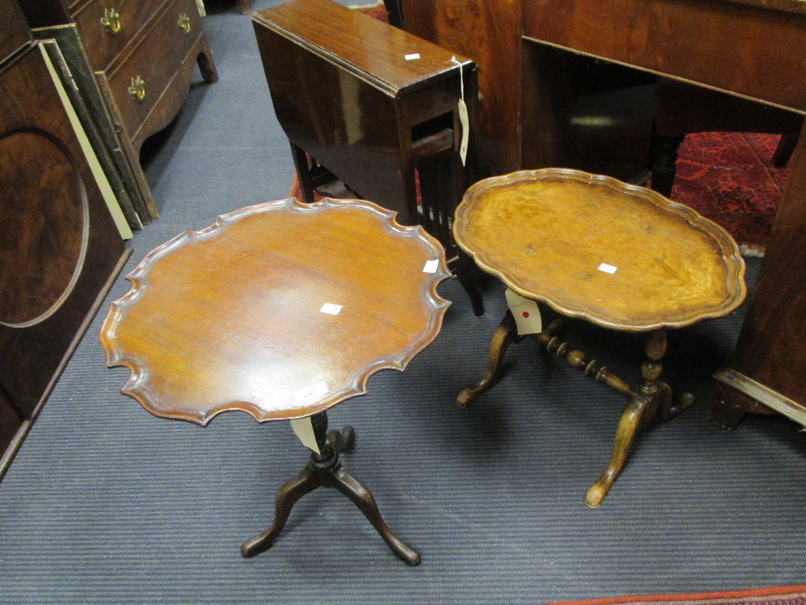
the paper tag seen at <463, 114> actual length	0.20m
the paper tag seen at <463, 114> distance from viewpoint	1.80m
